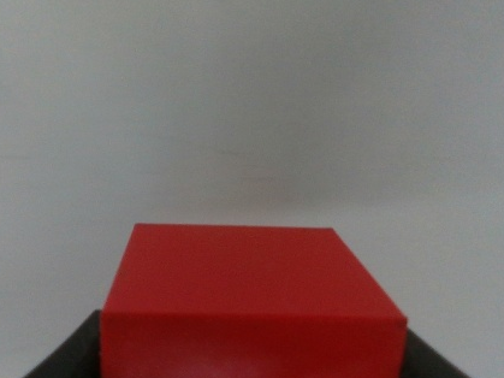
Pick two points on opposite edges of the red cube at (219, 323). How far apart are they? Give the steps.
Actual size ≈ 5.4 cm
Opposite edges: (101, 323), (405, 323)
Apparent size = 405 - 101 = 304 px
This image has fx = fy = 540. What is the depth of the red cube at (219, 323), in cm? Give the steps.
Distance = focal length · actual size / apparent size = 540 · 5.4 / 304 = 9.6 cm
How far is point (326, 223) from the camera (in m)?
0.185
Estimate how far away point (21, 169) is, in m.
0.178
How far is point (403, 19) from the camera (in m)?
0.173
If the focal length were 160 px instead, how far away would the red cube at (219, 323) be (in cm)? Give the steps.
Distance = focal length · actual size / apparent size = 160 · 5.4 / 304 = 2.8 cm
